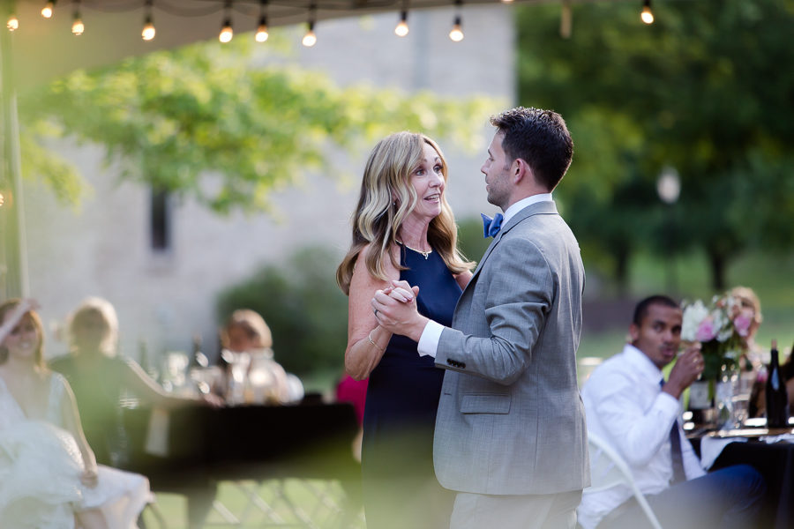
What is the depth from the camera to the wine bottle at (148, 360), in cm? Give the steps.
Edge pixels: (137, 343), (159, 379)
Actual size across the line of sight ≈ 31.6 cm
Size in pixels = √((159 − 137)² + (379 − 343)²) = 42 px
Focal length ≈ 1960 px
Depth = focal length × actual size / size in pixels = 1960 × 31.6 / 42 = 1474.7 cm
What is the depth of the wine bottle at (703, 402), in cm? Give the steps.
Edge pixels: (702, 379), (701, 426)
Actual size across the line of sight ≈ 25.4 cm
Size in pixels = √((702 − 701)² + (426 − 379)²) = 47 px
Depth = focal length × actual size / size in pixels = 1960 × 25.4 / 47 = 1059.2 cm
